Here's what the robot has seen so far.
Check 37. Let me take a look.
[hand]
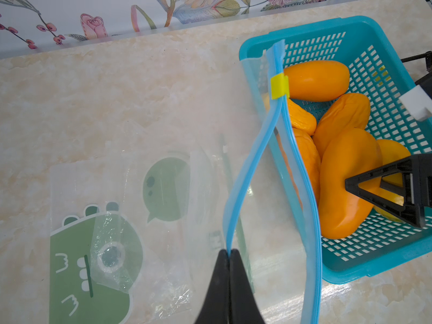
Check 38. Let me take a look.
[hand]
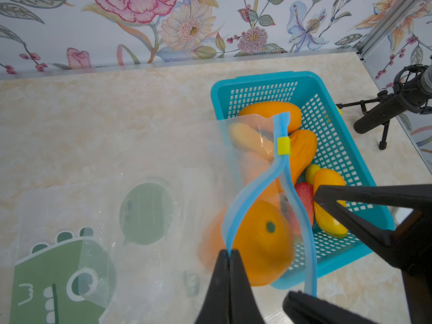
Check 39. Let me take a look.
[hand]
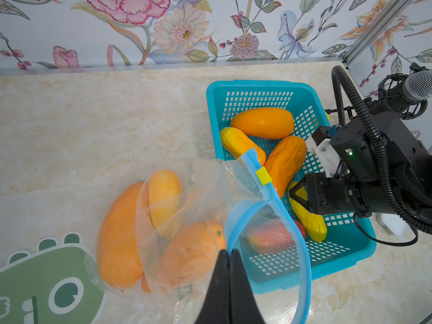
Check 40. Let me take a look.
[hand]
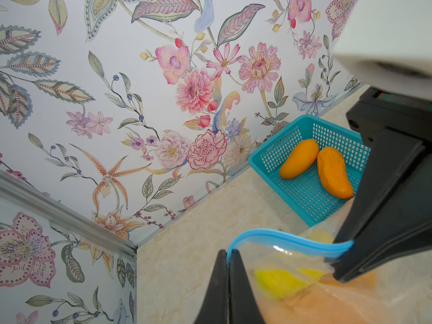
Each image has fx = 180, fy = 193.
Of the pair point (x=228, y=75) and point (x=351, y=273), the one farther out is point (x=228, y=75).
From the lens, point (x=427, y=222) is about 3 in away.
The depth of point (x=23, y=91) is 16 in.
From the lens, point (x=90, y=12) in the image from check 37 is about 15 in away.
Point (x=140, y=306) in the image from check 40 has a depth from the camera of 22 in.
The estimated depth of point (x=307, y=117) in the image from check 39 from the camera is 16 in.
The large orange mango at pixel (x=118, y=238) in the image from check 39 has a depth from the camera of 11 in.
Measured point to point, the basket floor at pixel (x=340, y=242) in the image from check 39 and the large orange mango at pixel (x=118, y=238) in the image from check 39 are 15 in apart.
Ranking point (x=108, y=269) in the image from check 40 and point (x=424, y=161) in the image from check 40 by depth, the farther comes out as point (x=108, y=269) in the image from check 40.
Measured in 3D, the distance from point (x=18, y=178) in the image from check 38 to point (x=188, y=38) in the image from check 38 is 17 in.
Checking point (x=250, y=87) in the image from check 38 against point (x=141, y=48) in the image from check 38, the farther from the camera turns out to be point (x=141, y=48) in the image from check 38.
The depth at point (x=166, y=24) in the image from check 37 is 17 in.
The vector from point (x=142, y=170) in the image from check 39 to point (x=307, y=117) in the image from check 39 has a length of 15 in.
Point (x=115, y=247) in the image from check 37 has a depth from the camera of 13 in.
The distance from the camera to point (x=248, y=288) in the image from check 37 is 3 in.
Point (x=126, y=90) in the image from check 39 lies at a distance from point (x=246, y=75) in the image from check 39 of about 13 in.
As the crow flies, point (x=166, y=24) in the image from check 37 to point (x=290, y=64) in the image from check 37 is 12 in.
